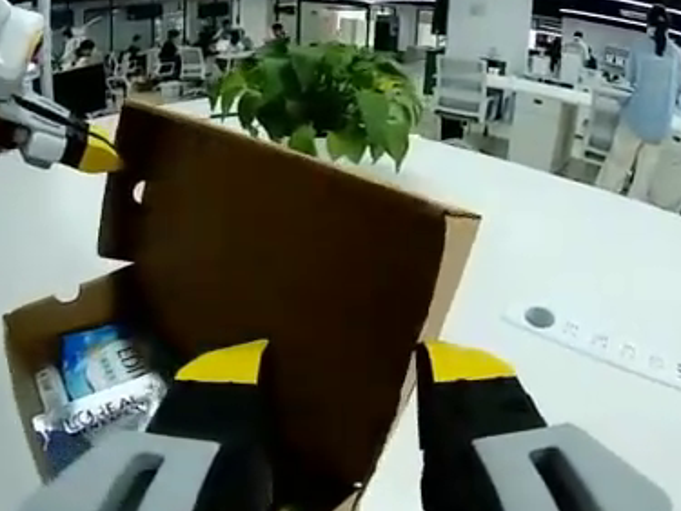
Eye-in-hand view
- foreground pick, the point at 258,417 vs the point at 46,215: the point at 258,417
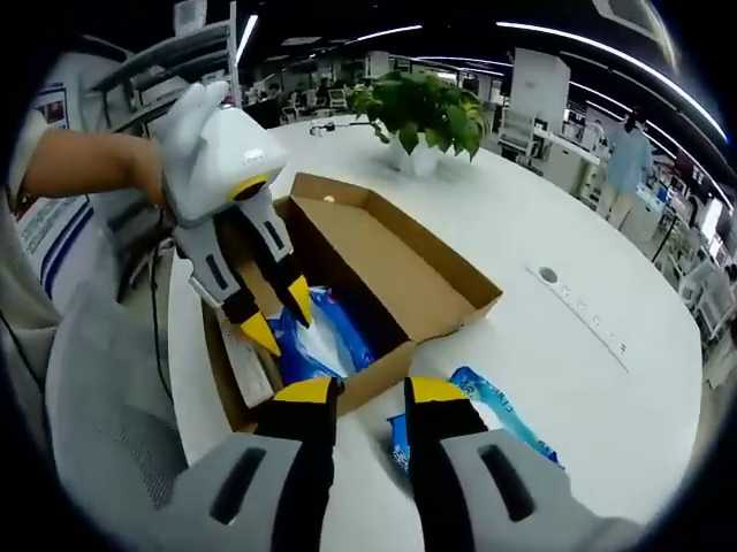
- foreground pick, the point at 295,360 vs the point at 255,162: the point at 255,162
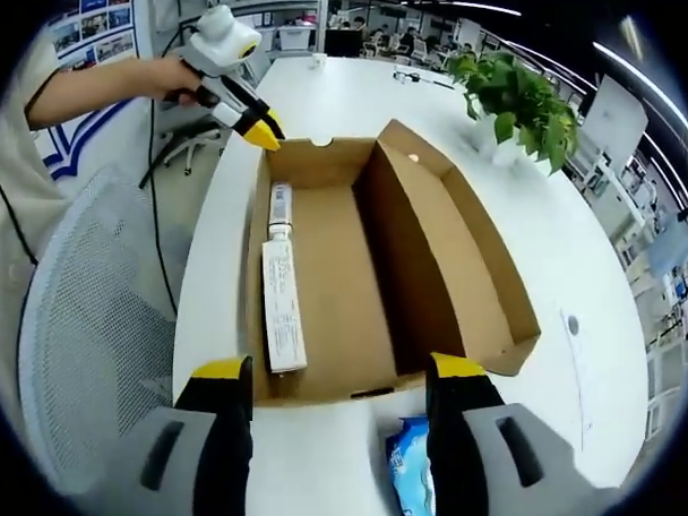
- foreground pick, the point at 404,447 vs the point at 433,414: the point at 433,414
